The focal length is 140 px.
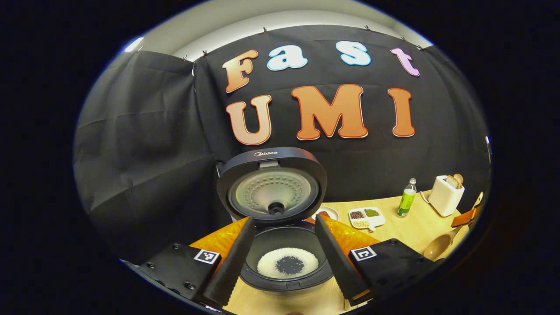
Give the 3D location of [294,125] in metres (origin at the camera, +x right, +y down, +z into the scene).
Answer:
(0.069, -0.194, 0.687)

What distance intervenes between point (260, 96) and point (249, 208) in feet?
2.196

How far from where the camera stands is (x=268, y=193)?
0.296 m

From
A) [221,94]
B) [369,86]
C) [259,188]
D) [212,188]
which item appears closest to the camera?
[259,188]

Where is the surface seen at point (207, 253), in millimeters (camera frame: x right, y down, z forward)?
(-48, 70, 62)

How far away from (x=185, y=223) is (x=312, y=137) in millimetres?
964

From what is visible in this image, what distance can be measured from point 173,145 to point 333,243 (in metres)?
0.887

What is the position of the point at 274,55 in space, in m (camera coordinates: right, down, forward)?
(-0.033, -0.700, 0.612)

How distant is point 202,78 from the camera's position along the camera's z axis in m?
0.807

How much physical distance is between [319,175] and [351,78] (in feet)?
1.981

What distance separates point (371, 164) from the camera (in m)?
0.578

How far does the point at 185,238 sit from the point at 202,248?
0.940 meters

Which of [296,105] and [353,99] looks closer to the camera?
[353,99]

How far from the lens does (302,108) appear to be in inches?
25.14

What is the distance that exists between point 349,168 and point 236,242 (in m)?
0.661

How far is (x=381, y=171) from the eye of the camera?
1.837ft

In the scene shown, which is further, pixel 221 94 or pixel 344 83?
pixel 221 94

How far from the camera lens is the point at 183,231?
0.619m

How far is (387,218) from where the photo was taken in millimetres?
440

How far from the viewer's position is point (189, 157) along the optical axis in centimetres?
75.3

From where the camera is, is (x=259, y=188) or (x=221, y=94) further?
(x=221, y=94)

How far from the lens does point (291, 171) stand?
9.58 inches

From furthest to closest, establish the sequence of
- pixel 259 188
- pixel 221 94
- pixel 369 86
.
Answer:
pixel 221 94 > pixel 369 86 > pixel 259 188
